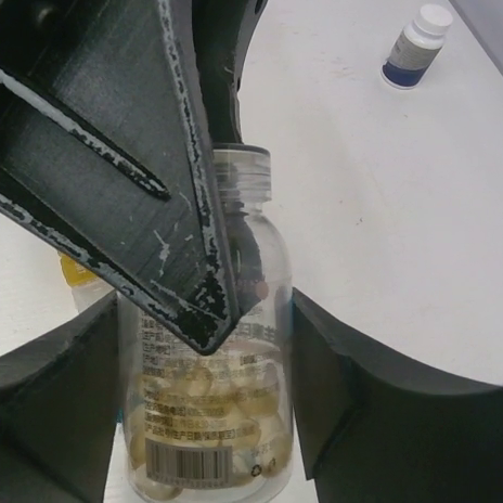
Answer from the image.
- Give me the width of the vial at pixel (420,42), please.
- 4.8 cm
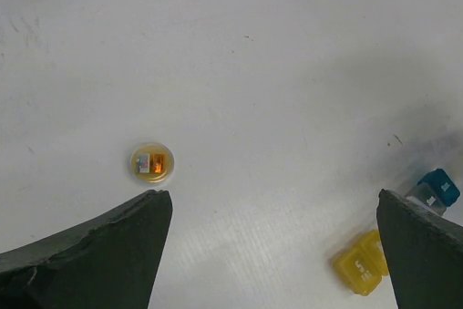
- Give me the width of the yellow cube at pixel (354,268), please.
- 4.3 cm
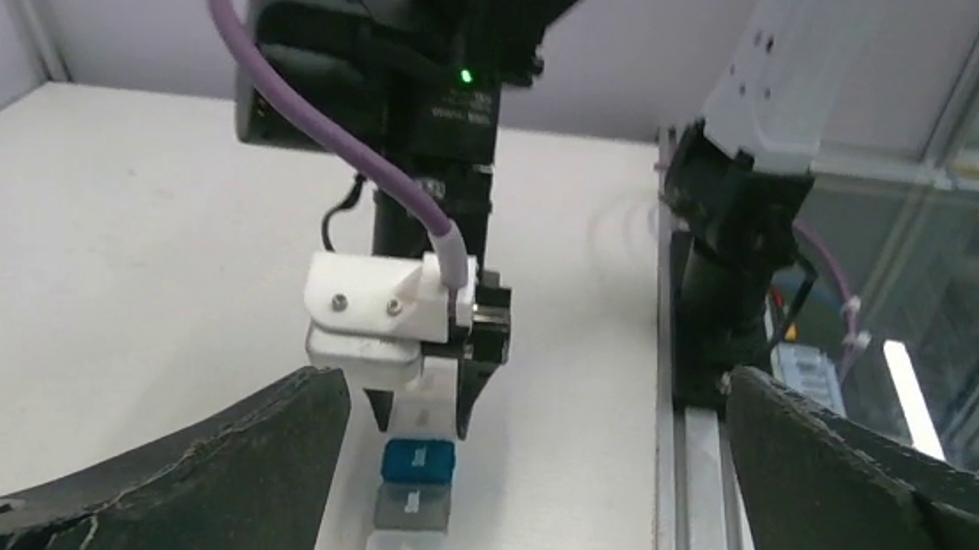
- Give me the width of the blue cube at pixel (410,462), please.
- 2.5 cm
